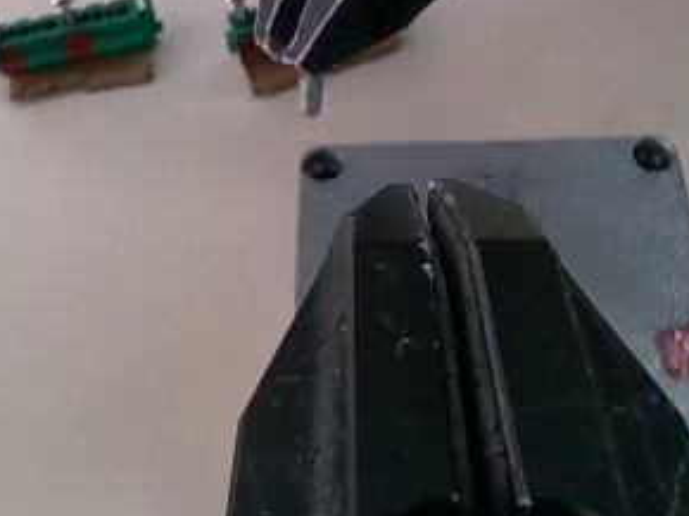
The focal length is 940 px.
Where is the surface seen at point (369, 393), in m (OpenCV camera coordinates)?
(0.002, 0.009, 0.064)

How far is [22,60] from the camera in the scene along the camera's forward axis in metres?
0.25

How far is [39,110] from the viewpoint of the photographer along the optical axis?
25.8cm

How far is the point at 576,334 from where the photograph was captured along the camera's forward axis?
6.9cm

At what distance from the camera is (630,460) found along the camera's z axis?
0.06 m

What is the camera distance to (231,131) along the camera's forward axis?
0.25 metres

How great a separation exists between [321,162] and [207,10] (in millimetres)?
136

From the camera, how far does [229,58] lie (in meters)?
0.26

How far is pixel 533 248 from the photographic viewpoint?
0.249ft

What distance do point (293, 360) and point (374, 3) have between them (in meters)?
0.07

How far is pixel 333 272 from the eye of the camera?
0.08 meters

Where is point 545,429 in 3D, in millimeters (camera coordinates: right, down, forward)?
(13, 11, 62)

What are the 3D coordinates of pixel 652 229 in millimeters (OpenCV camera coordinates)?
(53, -5, 163)

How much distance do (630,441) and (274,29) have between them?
0.289ft

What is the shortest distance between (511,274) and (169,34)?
8.49 inches

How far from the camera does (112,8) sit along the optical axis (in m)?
0.25
